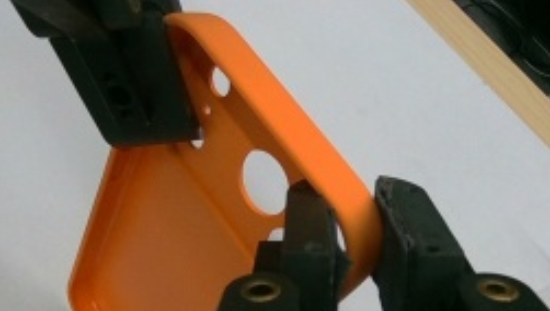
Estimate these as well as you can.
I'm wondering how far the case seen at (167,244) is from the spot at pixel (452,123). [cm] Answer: ~30 cm
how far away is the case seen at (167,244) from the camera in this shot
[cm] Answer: ~14 cm
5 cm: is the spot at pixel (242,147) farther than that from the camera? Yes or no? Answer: yes
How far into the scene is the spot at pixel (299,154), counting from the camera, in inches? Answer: ~3 in
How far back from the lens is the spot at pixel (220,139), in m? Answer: ~0.11 m
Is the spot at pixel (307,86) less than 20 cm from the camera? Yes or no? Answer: no
